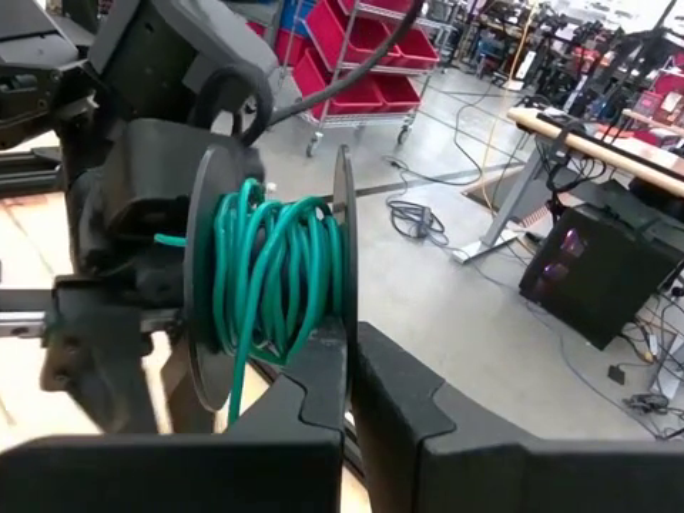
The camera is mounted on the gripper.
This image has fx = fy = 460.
The estimated depth of the spot at pixel [180, 264] from the camera is 0.2m.
From the camera's viewpoint, the farther of the spot at pixel [355, 409] and the spot at pixel [539, 194] is the spot at pixel [539, 194].
Along the camera's viewing axis, the spot at pixel [506, 309] is 2.2m out.
Along the camera's viewing axis, the spot at pixel [500, 254] is 2.6m out.
From the viewpoint of this photo, the spot at pixel [305, 163] is 2.9m away.
Along the camera's viewing axis, the spot at pixel [609, 315] is 2.1m out.
The distance separating the spot at pixel [539, 194] and the spot at pixel [355, 409] is roughly 2.7m.
The estimated distance from the spot at pixel [609, 315] to the spot at pixel [305, 163] is 1.8m.
